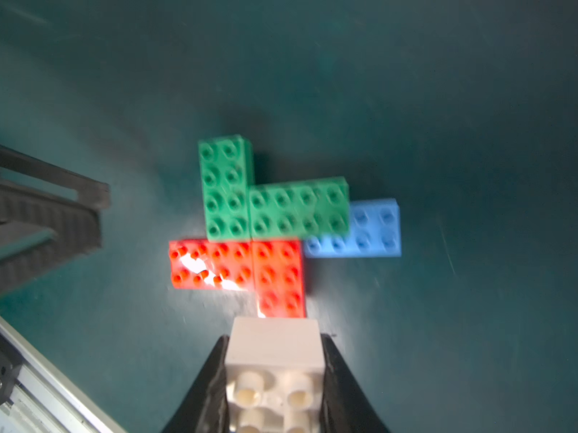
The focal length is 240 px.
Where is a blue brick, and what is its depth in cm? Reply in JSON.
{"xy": [374, 239], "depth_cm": 16.0}
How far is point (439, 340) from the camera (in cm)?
17.8
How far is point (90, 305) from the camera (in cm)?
25.4
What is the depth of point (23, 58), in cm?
25.5
